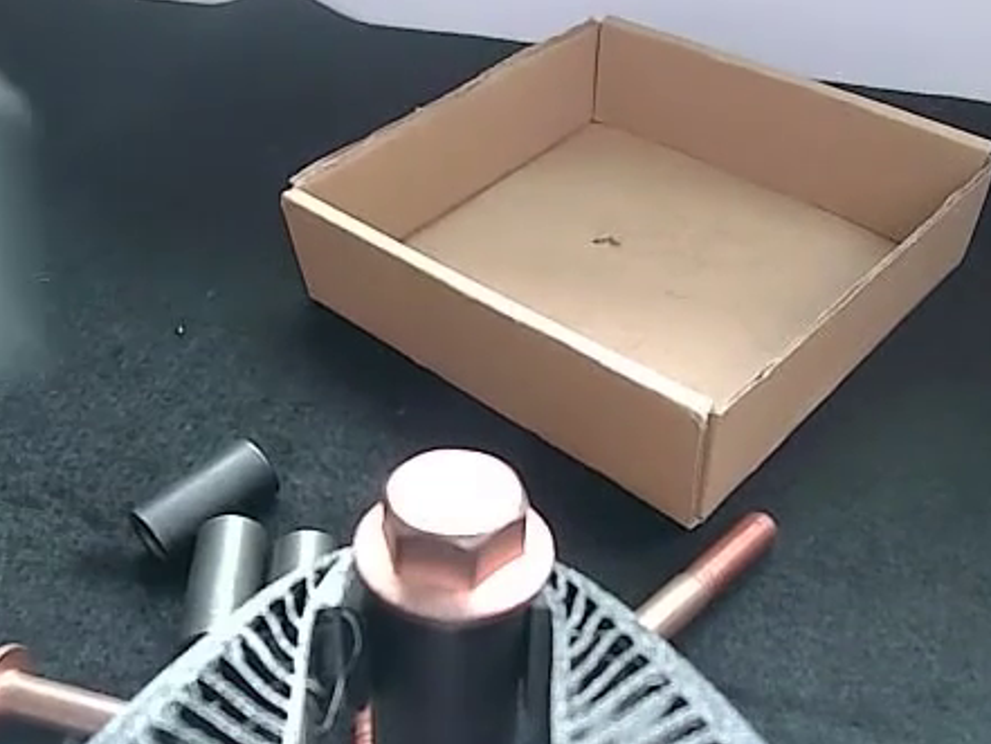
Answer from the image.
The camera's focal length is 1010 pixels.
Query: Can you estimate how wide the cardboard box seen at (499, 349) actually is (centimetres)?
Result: I'd say 16.9 centimetres.
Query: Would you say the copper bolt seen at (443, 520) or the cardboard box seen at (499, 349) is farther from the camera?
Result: Farther: the cardboard box
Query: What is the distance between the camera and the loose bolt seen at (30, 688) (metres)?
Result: Maybe 0.218 metres.
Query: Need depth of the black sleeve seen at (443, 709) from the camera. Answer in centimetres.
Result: I'd estimate 12.2 centimetres.
